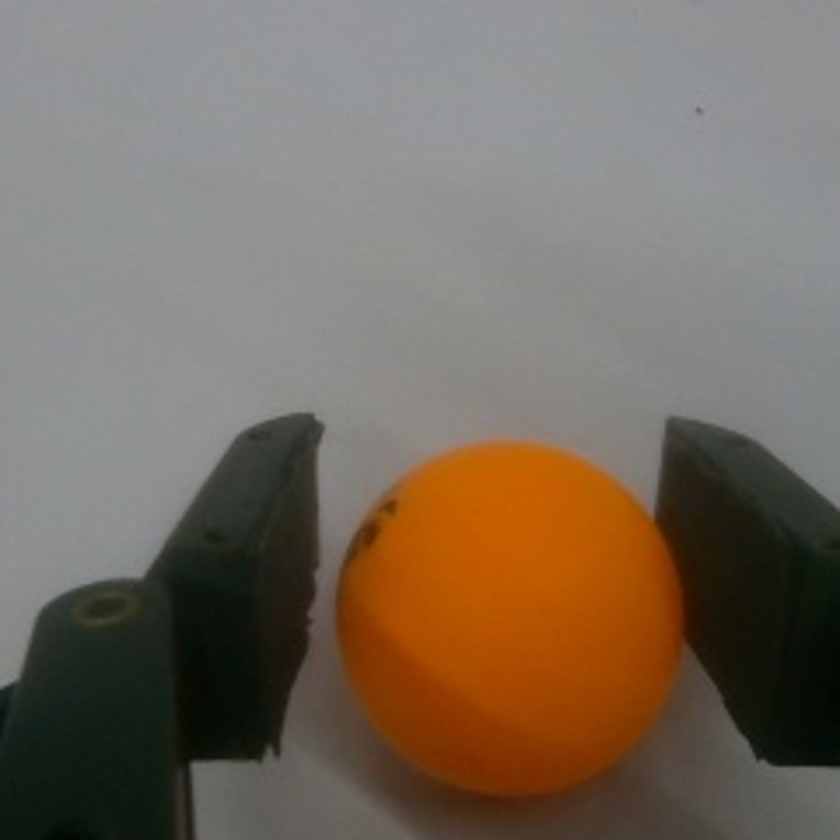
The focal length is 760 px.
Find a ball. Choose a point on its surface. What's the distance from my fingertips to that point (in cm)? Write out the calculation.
Where the fingertips would meet: at (478, 464), depth ≈ 11.2 cm
Ball: at (505, 614), depth ≈ 7.6 cm
Forward = object depth - fingertip depth = 7.6 - 11.2 = -3.6 cm
Right of the fingertips ≈ 0.0 cm
Down from the fingertips ≈ 1.3 cm
Straight-line distance = √(forward² + right² + down²) = √((-3.6)² + 0.0² + 1.3²) = 3.8 cm
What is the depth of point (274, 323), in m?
0.142
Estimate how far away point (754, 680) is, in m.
0.073
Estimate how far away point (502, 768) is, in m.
0.076
